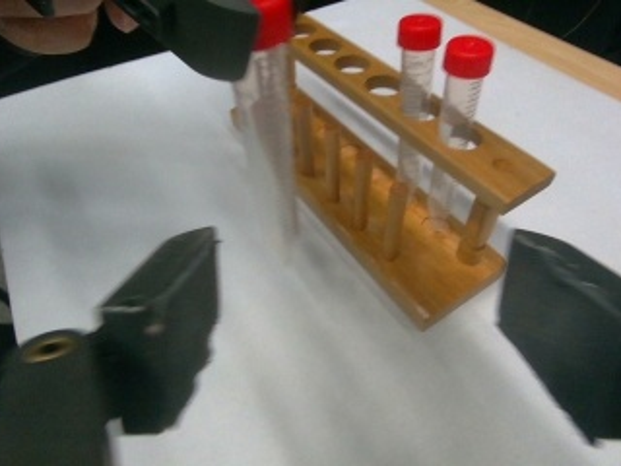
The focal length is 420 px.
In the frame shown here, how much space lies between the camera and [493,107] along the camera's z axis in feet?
1.231

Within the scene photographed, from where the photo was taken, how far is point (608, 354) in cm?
6.8

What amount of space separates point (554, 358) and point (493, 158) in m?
0.142

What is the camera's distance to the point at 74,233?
29.4cm

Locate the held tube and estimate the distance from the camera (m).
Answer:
(270, 117), 0.126 m

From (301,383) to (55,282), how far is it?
0.170 metres

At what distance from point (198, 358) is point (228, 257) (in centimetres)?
19.8

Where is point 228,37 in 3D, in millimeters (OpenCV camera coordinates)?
(-19, -44, 96)

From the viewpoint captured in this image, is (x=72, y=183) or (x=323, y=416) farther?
(x=72, y=183)

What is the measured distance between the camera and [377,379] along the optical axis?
0.222 m

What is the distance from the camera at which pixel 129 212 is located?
0.307 metres

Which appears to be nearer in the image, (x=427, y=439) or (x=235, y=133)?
(x=427, y=439)

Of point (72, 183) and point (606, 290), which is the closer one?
point (606, 290)

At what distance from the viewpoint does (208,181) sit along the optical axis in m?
0.326

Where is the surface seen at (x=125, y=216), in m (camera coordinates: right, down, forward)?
(-0.133, -0.012, 0.304)

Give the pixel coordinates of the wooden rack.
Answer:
[422, 154]

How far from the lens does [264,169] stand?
0.456ft

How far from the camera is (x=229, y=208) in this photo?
1.007 ft

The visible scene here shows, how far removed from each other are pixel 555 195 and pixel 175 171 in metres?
0.288
